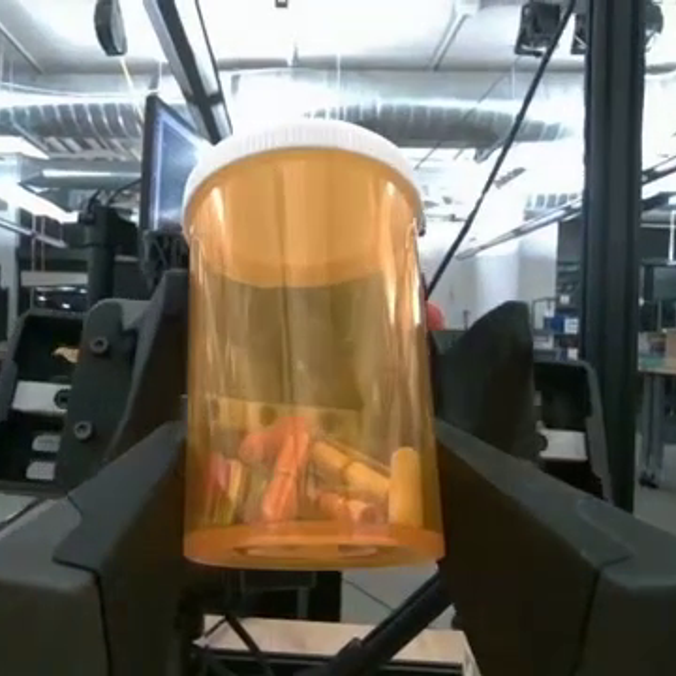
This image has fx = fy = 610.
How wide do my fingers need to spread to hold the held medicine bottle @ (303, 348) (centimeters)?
It measures about 3.8 cm.
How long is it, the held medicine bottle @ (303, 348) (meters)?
Somewhere around 0.070 m.
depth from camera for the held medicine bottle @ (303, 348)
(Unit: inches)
Its depth is about 3.5 in.
